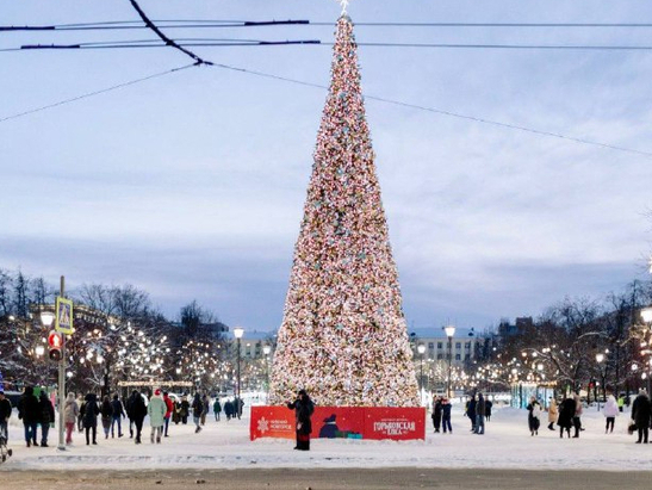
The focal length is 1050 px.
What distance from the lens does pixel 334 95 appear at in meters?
33.6

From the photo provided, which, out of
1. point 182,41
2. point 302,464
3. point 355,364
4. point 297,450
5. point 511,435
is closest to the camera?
point 182,41

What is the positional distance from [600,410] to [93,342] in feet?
118

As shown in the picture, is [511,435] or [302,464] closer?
[302,464]

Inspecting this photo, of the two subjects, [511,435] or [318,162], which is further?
[511,435]

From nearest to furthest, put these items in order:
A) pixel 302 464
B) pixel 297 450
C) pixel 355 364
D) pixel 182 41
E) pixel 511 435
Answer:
pixel 182 41 → pixel 302 464 → pixel 297 450 → pixel 355 364 → pixel 511 435

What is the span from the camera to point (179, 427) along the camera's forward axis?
50.0m

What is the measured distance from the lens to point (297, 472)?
20731 mm

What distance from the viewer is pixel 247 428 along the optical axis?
4942 centimetres

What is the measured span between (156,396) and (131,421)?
2.20 meters

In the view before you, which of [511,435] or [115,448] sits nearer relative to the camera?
[115,448]

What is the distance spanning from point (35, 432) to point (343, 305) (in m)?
9.97

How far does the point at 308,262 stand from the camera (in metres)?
33.3

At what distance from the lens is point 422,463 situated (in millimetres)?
23609

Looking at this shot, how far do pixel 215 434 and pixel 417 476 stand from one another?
70.7 feet

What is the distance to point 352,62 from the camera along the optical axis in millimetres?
33926

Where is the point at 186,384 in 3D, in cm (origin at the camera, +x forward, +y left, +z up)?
(6628, 882, -882)

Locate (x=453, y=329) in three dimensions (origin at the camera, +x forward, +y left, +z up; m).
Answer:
(52.44, -6.35, -4.22)

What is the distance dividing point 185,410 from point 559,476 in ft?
118

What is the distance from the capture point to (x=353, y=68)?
3393 centimetres

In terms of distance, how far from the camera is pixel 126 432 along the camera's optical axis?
41.8m

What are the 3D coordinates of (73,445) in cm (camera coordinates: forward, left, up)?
(3026, 730, -579)

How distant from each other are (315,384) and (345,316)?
2346mm
